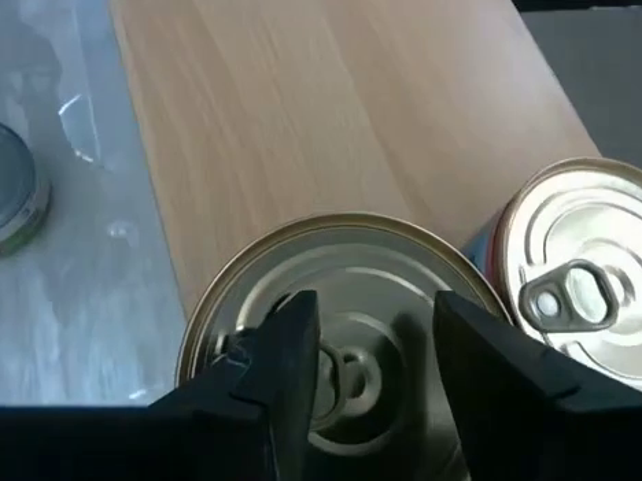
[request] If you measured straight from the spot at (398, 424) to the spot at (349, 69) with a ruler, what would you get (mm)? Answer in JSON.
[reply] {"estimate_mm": 146}
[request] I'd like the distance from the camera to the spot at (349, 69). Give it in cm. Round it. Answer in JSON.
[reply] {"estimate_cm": 19}
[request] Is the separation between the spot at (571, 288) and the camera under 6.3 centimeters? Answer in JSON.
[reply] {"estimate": false}
